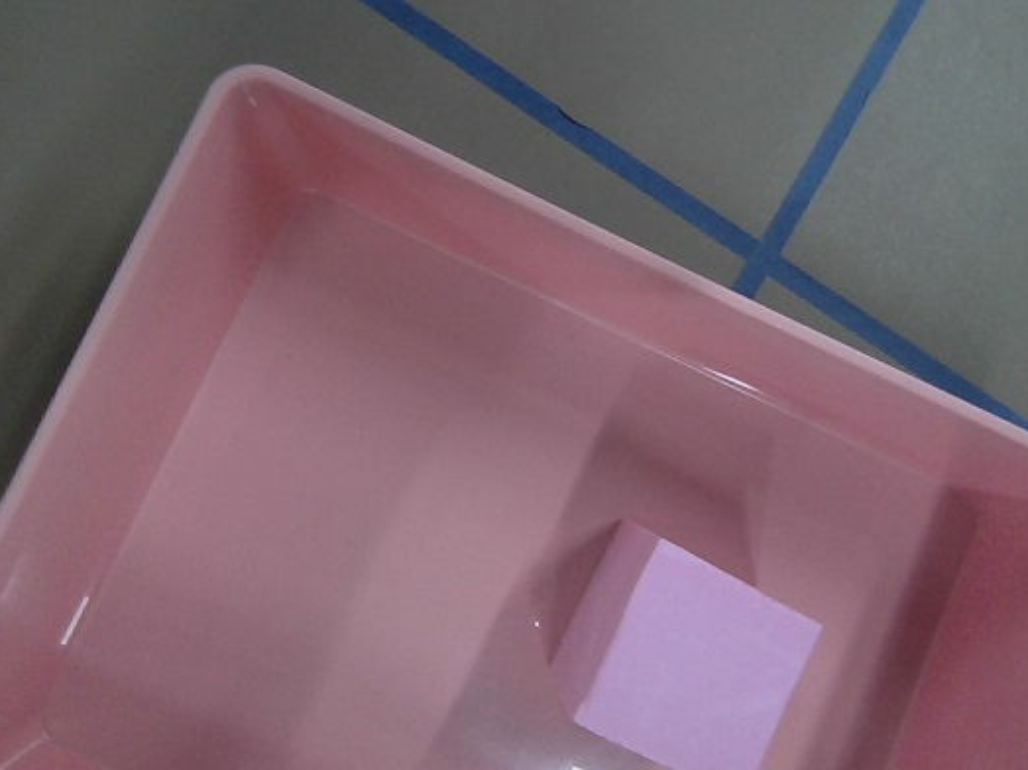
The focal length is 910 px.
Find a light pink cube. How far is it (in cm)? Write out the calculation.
Location: (688, 678)
Endpoints: (580, 611), (781, 715)
Apparent size = sqrt((781 - 580)^2 + (715 - 611)^2) = 226 px
Real size ≈ 7.7 cm
Distance from the camera = focal length * real size / apparent size = 910 * 7.7 / 226 = 31.0 cm
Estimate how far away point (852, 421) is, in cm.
34.2
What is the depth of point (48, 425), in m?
0.24
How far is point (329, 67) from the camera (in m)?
0.36
